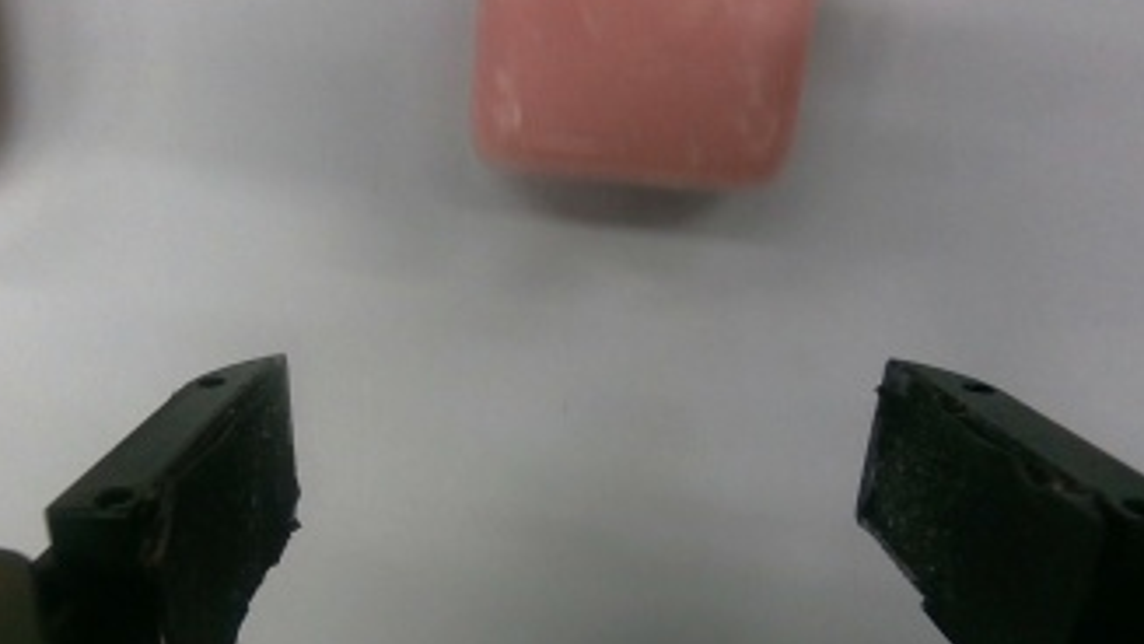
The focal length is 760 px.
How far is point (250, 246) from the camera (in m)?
0.16
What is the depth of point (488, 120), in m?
0.12
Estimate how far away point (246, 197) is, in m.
0.16
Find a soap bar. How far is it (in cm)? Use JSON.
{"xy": [641, 43], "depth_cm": 11.6}
